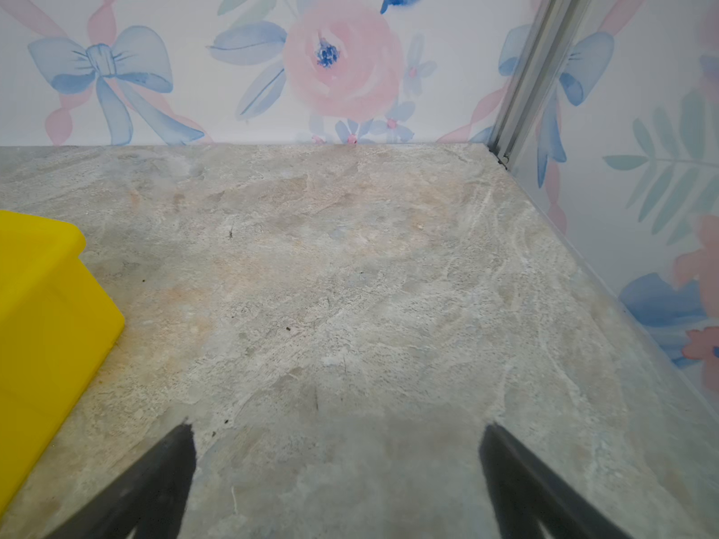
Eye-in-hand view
Operator: Is the surface at [238, 89] further away from the camera than the surface at [148, 516]?
Robot: yes
Operator: Ranking the surface at [443, 460] and the surface at [123, 40] by distance from the camera, which comes out farther?
Robot: the surface at [123, 40]
Operator: Is the surface at [456, 341] at less than 400 millimetres from the camera?
Robot: yes
Operator: Measure how far the surface at [216, 394] and the surface at [123, 40] are from each other. No need to be exact.
Robot: roughly 378 millimetres
Operator: Which is nearer to the camera, would you say: the surface at [375, 315] or the surface at [216, 394]?
Robot: the surface at [216, 394]
